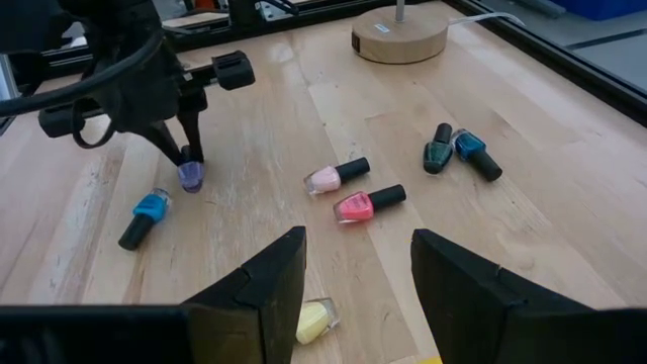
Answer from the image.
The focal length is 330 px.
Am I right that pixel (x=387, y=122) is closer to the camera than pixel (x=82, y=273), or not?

No.

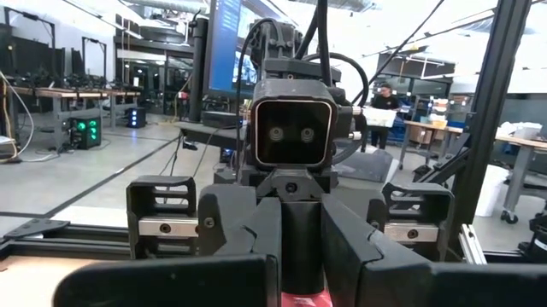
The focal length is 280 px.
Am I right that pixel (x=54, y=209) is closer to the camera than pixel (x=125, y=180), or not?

Yes.

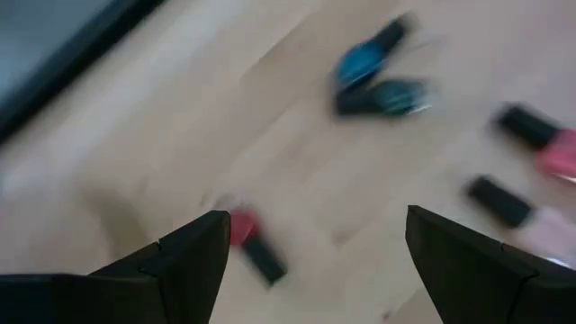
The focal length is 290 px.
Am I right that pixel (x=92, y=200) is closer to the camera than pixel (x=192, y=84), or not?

Yes.

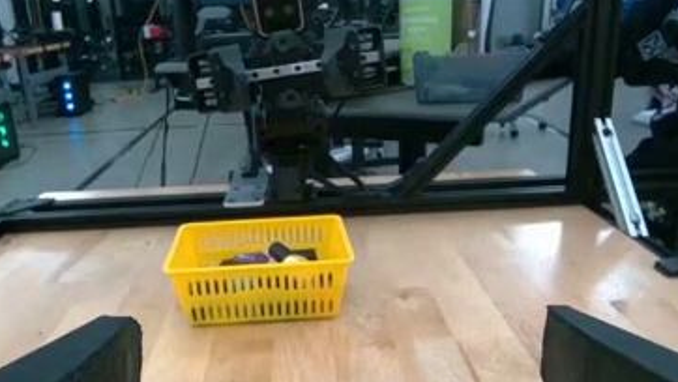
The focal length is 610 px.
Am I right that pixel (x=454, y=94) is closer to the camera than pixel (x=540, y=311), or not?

No.

